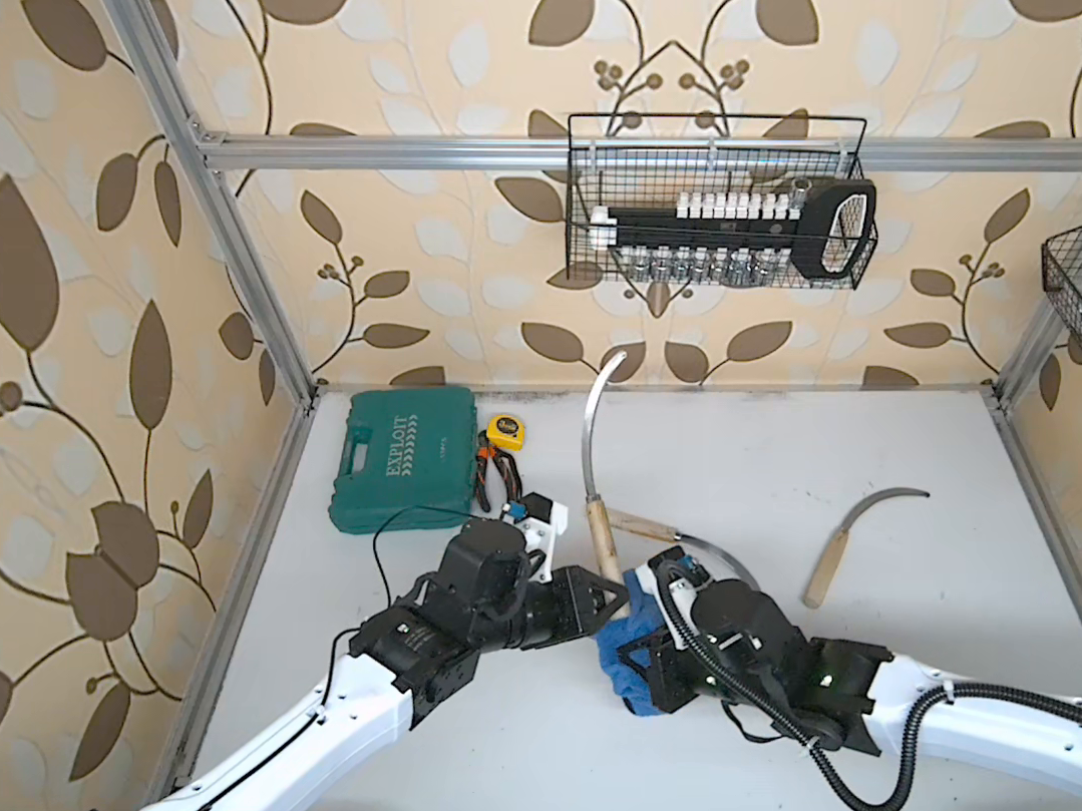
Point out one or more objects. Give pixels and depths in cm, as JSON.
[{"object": "yellow tape measure", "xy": [505, 430], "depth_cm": 115.1}]
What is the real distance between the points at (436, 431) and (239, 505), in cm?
30.2
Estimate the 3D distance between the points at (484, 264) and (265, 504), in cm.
50.8
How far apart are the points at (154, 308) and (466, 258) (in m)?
0.402
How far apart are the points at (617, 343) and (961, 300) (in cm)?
53.2
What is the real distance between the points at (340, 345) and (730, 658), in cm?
87.9
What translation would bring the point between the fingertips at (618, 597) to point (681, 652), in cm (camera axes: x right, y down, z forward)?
5.9, 3.8, -7.4
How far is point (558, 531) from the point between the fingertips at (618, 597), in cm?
10.2
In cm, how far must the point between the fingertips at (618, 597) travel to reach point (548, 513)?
12.1
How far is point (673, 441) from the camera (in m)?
1.229
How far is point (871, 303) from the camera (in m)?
1.137
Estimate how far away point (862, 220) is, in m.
0.849
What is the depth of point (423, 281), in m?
1.099
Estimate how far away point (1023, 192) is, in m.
0.990
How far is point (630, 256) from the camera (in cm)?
87.7
